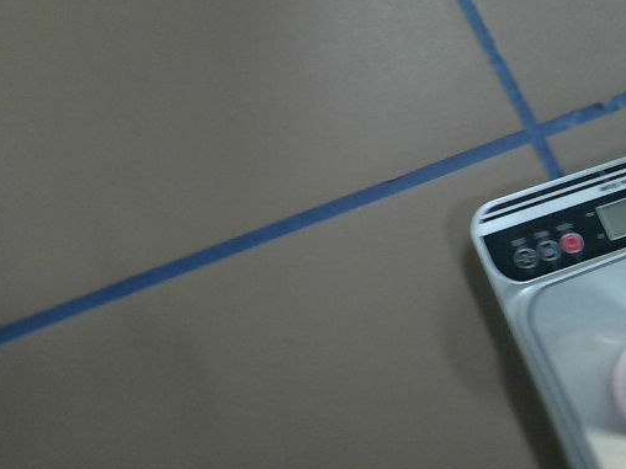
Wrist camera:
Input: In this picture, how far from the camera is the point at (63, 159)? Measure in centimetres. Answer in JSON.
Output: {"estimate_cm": 37.7}
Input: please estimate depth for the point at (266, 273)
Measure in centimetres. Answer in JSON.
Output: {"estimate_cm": 35.7}
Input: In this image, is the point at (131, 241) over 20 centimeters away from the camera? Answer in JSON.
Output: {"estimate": true}
